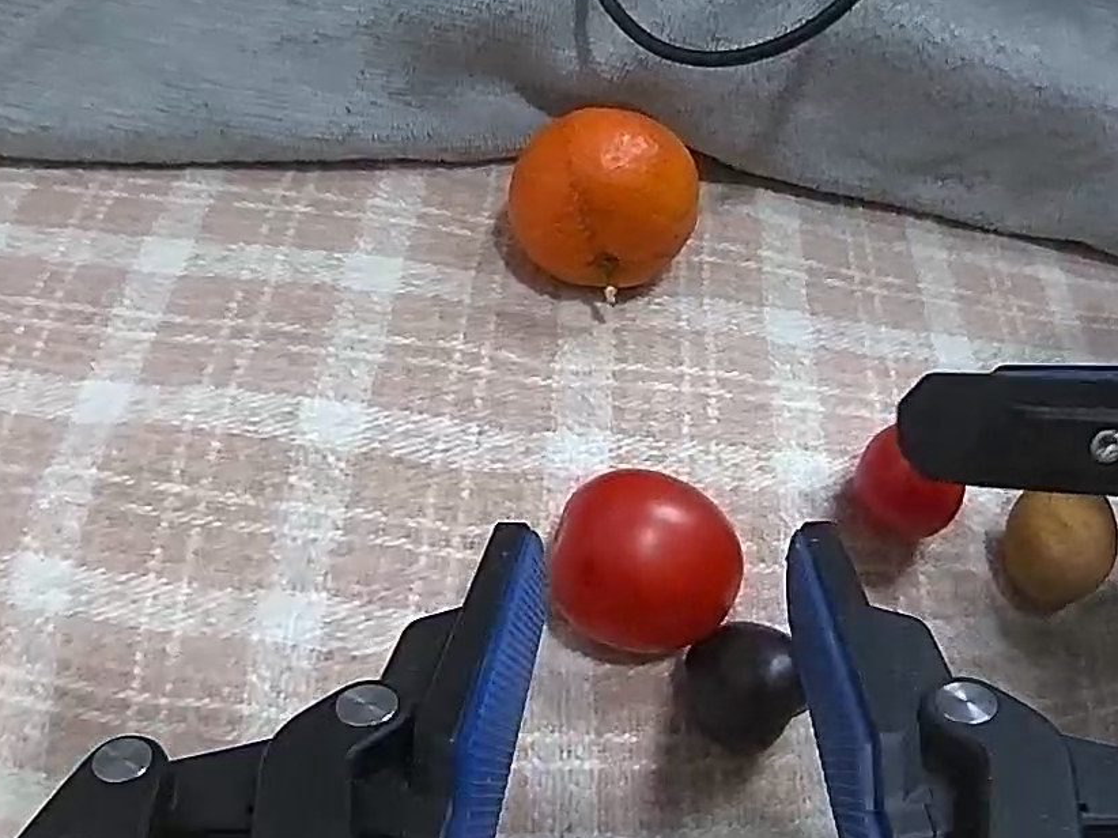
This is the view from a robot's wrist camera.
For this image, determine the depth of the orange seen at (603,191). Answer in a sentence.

From the viewpoint of this photo, the orange seen at (603,191) is 16.5 cm away.

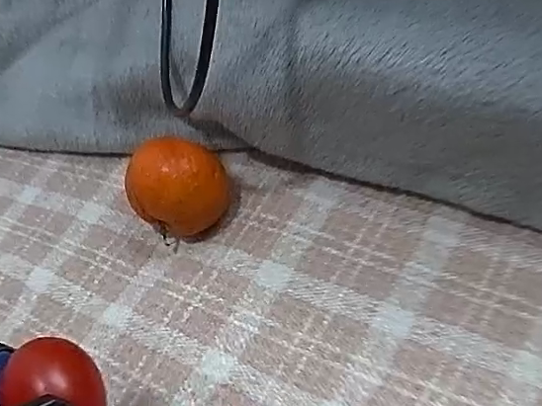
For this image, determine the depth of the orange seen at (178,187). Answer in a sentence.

From the viewpoint of this photo, the orange seen at (178,187) is 22.2 cm away.

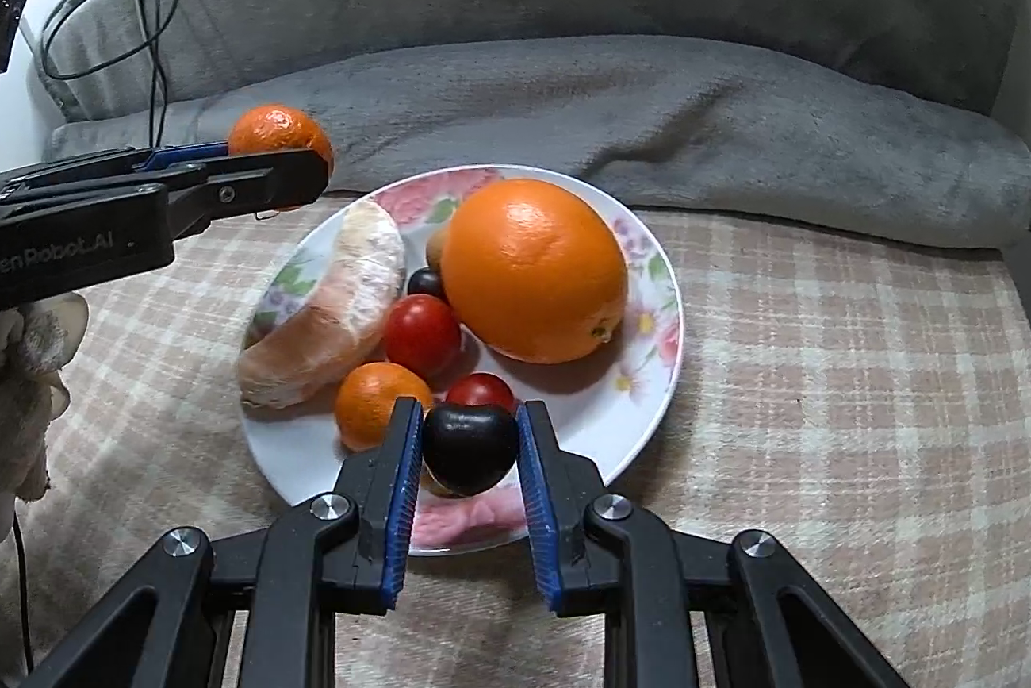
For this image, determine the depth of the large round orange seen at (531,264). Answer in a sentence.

From the viewpoint of this photo, the large round orange seen at (531,264) is 15.4 cm away.

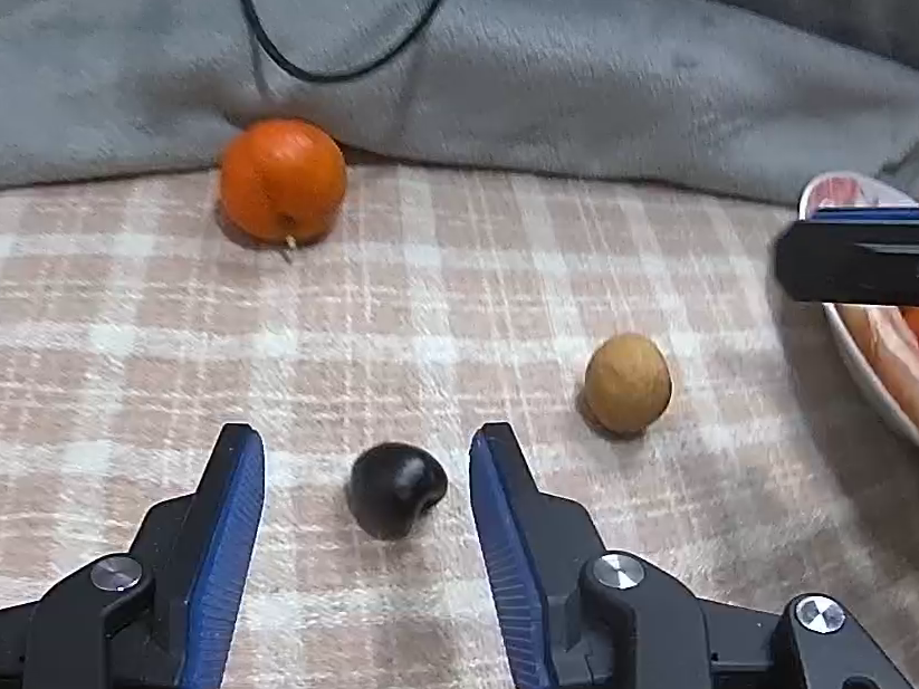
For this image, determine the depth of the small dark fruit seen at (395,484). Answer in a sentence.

From the viewpoint of this photo, the small dark fruit seen at (395,484) is 16.3 cm away.

